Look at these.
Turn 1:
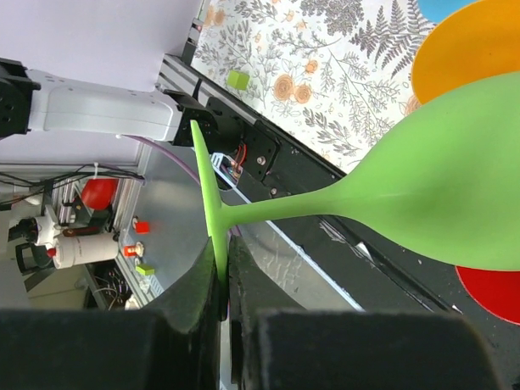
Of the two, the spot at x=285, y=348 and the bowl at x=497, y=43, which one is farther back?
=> The bowl at x=497, y=43, it's more distant.
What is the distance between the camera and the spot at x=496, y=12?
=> It's about 25.0 cm away.
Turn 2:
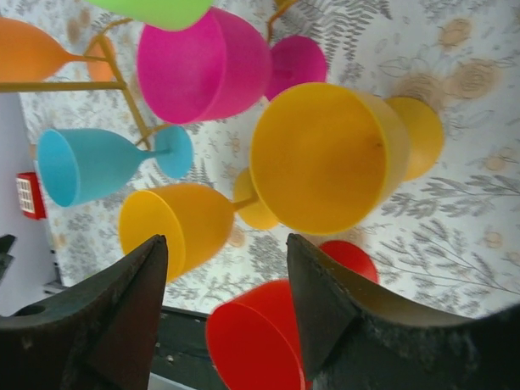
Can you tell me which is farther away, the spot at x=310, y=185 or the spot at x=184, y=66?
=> The more distant is the spot at x=184, y=66.
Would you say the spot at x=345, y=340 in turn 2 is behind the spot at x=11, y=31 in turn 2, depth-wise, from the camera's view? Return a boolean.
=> False
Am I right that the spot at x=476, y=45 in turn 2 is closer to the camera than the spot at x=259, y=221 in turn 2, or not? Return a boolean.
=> True
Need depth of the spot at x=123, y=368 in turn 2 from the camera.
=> I'd say 8.5 cm.
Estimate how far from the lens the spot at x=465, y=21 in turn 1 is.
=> 25.9 cm from the camera.
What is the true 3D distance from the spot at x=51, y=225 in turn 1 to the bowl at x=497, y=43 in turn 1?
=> I get 135.9 cm.
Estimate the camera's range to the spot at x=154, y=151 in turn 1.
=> The depth is 85.0 cm.
